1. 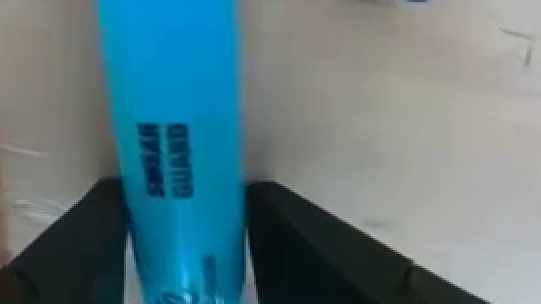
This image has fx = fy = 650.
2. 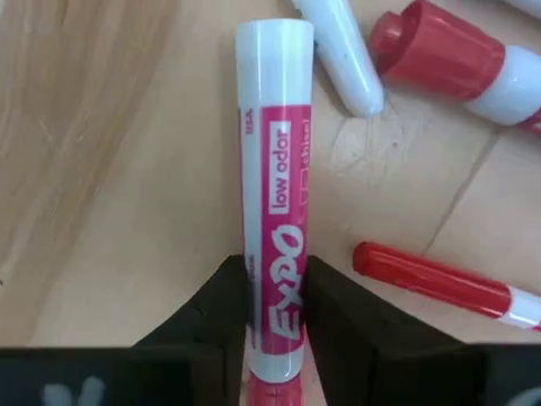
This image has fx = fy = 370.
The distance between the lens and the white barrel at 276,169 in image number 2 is 8.6 centimetres.
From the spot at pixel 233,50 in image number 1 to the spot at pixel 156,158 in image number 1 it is 1.8 centimetres.
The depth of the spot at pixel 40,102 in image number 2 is 8.8 centimetres.
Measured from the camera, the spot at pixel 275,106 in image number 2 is 8.2 centimetres away.
